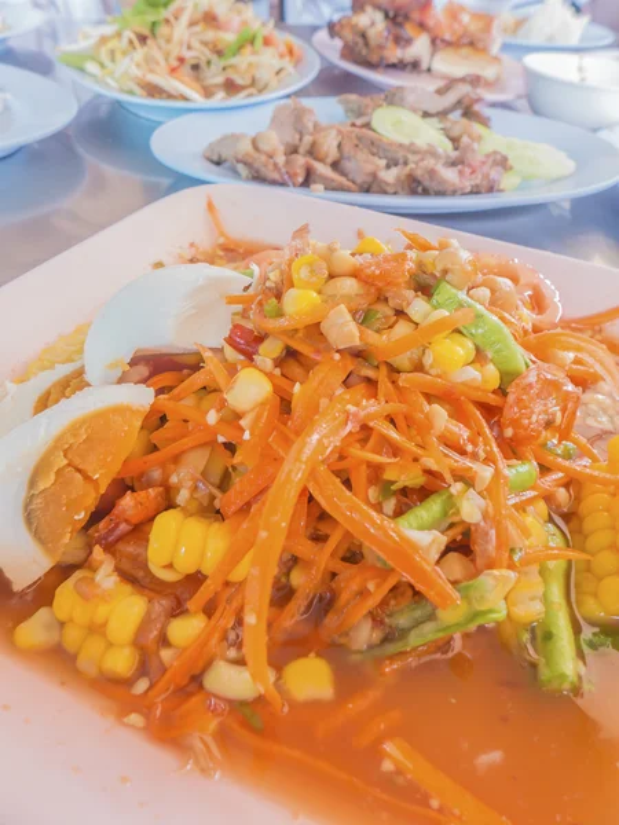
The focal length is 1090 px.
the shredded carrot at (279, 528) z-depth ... 27.4cm
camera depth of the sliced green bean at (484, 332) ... 30.6cm
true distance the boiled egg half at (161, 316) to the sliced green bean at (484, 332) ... 9.5cm
